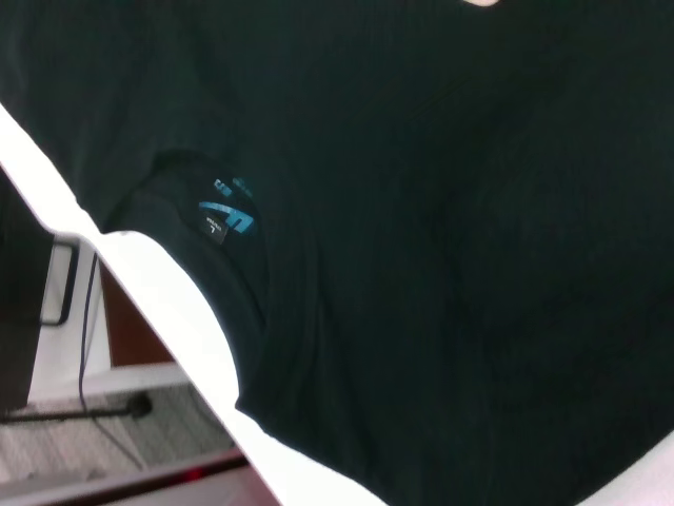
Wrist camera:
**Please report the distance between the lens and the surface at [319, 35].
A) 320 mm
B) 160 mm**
A)

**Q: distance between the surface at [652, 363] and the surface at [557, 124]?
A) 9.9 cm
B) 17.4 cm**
A)

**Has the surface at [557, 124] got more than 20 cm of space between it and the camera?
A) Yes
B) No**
A)

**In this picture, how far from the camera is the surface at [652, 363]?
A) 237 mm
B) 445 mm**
A)

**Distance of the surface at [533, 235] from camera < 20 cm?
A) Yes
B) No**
B)

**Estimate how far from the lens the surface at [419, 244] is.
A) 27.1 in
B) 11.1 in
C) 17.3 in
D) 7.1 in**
B)

